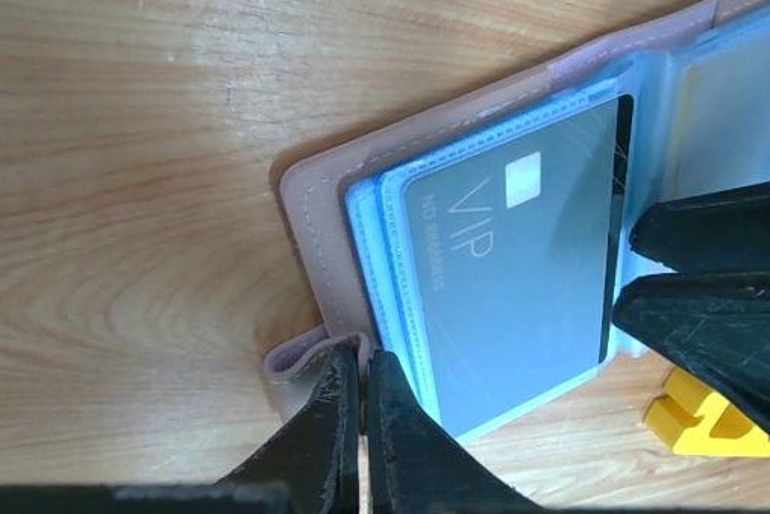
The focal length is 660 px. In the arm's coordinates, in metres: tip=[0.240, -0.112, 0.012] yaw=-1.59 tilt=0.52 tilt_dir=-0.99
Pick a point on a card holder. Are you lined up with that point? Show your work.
Card holder: pixel (740, 70)
Spot straight below the gripper: (350, 344)
Error right in the image ≈ 0.089 m
Error up in the image ≈ 0.059 m
Image right, in the arm's axes = (cos(yaw), sin(yaw)) = (cos(-1.59), sin(-1.59)) = (-0.019, -1.000)
Image up, in the arm's axes = (-sin(yaw), cos(yaw)) = (1.000, -0.019)
Move = error right * image right + error up * image up = 0.089 * (-0.019, -1.000) + 0.059 * (1.000, -0.019) = (0.057, -0.090) m
Goal = tip + move = (0.240, -0.112) + (0.057, -0.090) = (0.297, -0.202) m
Length of the move = sqrt(0.057^2 + (-0.090)^2) = 0.107 m
Lined up (within 0.02 m)? 0.107 >= 0.02, so no
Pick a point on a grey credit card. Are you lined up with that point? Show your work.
Grey credit card: pixel (513, 213)
Spot straight below the gripper: (350, 344)
Error right in the image ≈ 0.032 m
Error up in the image ≈ 0.035 m
Image right, in the arm's axes = (cos(yaw), sin(yaw)) = (cos(-1.59), sin(-1.59)) = (-0.019, -1.000)
Image up, in the arm's axes = (-sin(yaw), cos(yaw)) = (1.000, -0.019)
Move = error right * image right + error up * image up = 0.032 * (-0.019, -1.000) + 0.035 * (1.000, -0.019) = (0.034, -0.033) m
Goal = tip + move = (0.240, -0.112) + (0.034, -0.033) = (0.274, -0.145) m
Length of the move = sqrt(0.034^2 + (-0.033)^2) = 0.047 m
Lined up (within 0.02 m)? 0.047 >= 0.02, so no
